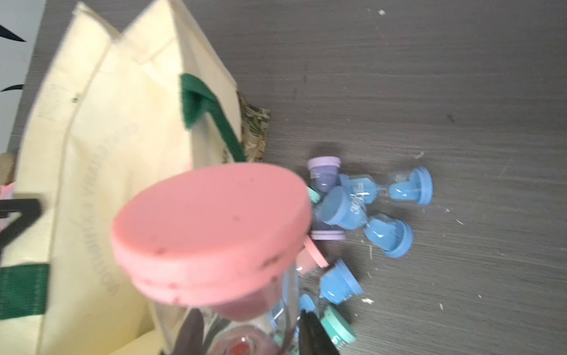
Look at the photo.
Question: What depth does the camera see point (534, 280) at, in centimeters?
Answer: 31.4

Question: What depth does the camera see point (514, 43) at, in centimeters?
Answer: 36.0

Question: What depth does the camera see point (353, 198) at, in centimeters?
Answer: 31.0

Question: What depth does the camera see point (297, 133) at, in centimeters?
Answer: 38.8

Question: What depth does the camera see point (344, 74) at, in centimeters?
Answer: 39.1

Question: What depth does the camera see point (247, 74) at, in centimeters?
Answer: 41.7

